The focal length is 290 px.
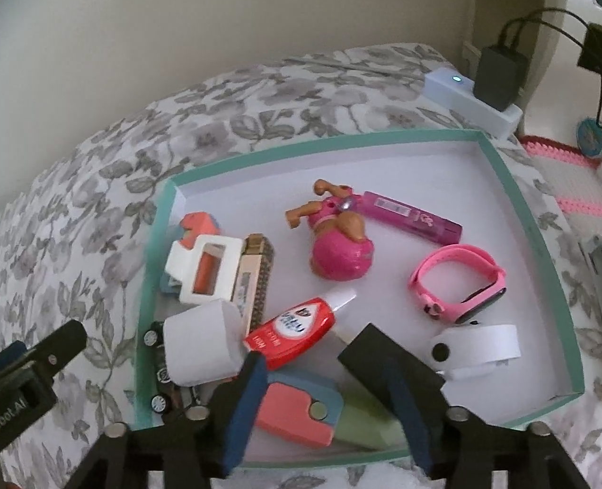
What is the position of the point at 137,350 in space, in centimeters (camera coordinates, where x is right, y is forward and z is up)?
(-11.6, 17.1, -6.9)

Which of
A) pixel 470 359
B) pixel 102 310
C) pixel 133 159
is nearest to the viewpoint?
pixel 470 359

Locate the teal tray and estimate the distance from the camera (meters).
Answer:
[320, 144], 0.238 meters

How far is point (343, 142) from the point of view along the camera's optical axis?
23.7cm

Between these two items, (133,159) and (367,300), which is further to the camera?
(133,159)

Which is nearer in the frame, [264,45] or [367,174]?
[367,174]

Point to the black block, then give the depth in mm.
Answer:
(376, 350), 134 mm

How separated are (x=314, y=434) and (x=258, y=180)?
21.1 centimetres

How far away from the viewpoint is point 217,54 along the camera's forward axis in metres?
0.42

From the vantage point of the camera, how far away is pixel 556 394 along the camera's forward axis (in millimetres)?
121

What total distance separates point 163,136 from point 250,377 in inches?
14.85

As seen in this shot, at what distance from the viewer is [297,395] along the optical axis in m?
0.15

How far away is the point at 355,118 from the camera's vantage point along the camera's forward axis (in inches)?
11.35

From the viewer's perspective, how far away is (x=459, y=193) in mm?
217

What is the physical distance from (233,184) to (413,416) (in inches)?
9.55

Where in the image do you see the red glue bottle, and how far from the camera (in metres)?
(291,331), 0.154 metres

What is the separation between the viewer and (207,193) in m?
0.27

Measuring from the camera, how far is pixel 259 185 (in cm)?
25.8

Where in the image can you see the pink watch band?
[462,279]

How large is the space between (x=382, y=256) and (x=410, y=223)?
3.2cm

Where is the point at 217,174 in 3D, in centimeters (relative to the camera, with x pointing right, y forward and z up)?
(-7.7, 25.7, 6.5)

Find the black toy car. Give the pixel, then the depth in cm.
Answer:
[159,374], 15.6 cm

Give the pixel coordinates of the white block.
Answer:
(201,345)
